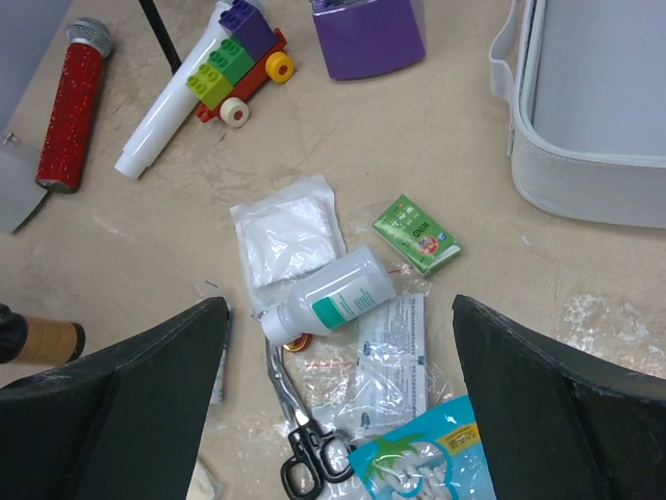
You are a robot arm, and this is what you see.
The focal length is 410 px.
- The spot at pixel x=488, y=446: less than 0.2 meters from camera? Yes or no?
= Yes.
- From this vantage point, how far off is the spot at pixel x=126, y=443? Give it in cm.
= 8.0
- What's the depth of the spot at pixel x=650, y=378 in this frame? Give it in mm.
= 75
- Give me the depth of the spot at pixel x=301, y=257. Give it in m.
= 0.334
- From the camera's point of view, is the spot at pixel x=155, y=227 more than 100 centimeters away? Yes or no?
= No.
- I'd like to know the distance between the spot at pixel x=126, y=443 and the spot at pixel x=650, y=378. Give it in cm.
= 10.1
